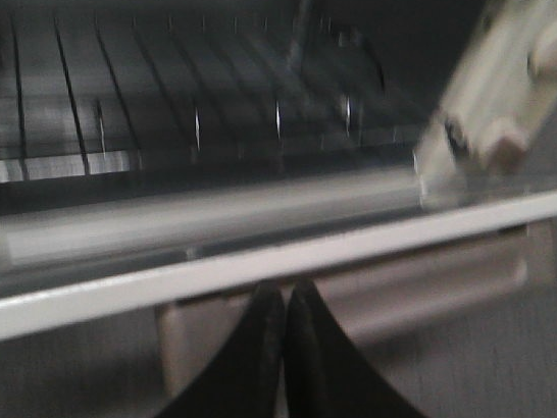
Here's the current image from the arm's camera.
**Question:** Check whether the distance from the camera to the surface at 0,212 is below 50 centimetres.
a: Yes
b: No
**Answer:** a

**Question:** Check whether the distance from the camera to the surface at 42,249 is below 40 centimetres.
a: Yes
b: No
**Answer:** a

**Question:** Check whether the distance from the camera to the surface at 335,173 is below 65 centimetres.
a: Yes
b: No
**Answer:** a

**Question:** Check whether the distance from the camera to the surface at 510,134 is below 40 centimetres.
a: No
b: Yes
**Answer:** b

